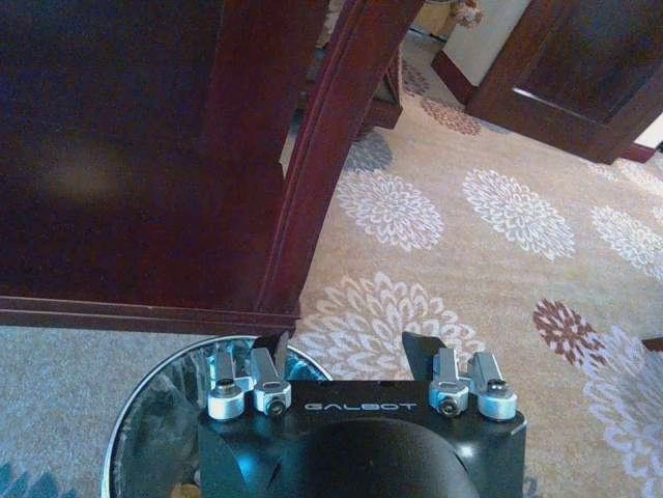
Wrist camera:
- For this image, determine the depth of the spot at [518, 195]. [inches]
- approx. 58.7 inches
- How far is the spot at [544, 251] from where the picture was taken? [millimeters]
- approx. 1283 millimeters
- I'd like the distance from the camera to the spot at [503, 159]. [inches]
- approx. 66.0 inches
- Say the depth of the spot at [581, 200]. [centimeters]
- approx. 166.4 centimeters
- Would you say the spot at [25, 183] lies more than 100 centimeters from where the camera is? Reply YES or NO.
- NO
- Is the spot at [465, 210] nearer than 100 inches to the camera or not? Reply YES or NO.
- YES
